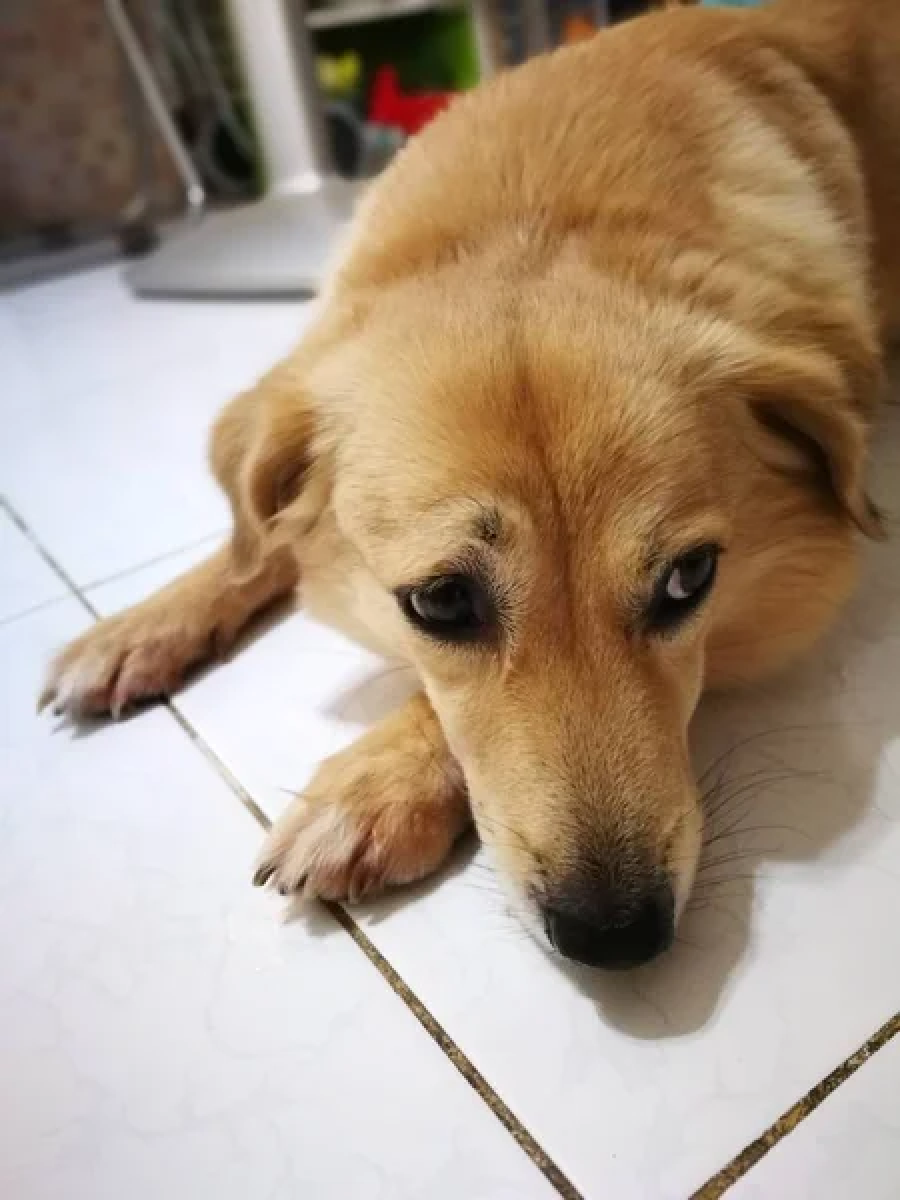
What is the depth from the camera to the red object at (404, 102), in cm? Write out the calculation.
Edge pixels: (374, 74), (447, 105)
Real span across the view ~ 7.9 cm
Apparent span = sqrt((447 - 374)**2 + (105 - 74)**2) = 79 px
Focal length ~ 1030 px
Depth = focal length * real span / apparent span = 1030 * 7.9 / 79 = 103.0 cm
